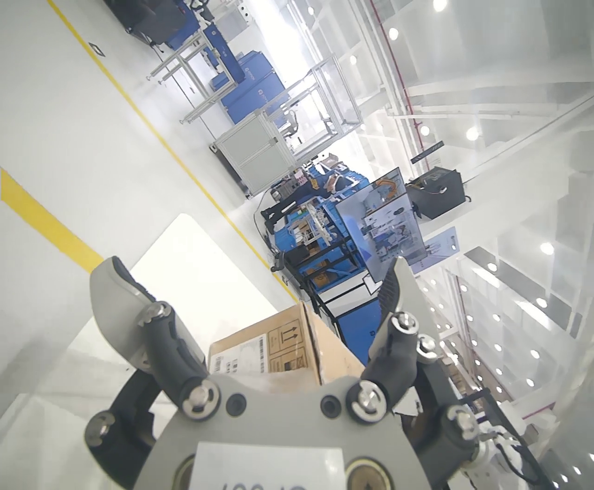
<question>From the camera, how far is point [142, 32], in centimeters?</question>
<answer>269.8</answer>
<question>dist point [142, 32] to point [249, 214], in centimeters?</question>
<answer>284.7</answer>
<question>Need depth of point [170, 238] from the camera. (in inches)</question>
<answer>18.2</answer>
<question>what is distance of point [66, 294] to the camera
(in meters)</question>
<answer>0.818</answer>
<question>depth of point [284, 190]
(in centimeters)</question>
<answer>481.6</answer>
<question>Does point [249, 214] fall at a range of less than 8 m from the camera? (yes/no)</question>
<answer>yes</answer>
